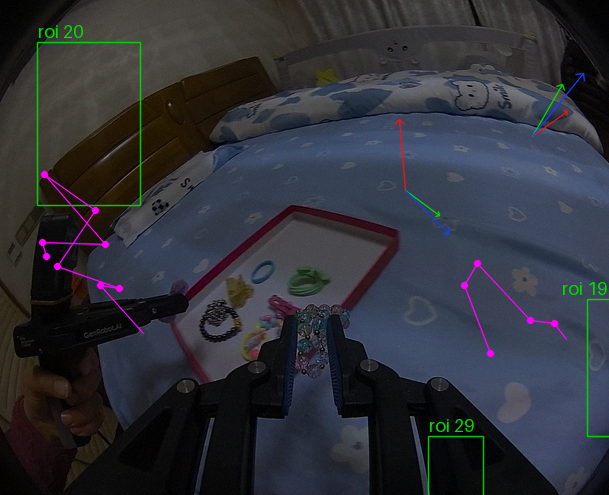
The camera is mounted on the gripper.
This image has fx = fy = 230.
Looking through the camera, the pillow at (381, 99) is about 29.2in away.
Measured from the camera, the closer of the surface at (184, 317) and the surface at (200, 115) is the surface at (184, 317).
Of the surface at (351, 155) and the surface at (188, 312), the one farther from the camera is the surface at (351, 155).
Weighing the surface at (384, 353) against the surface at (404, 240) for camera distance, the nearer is the surface at (384, 353).
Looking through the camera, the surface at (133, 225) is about 28.2in away.
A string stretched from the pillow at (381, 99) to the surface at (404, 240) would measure 30.4in.
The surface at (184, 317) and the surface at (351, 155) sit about 20.8in from each other.
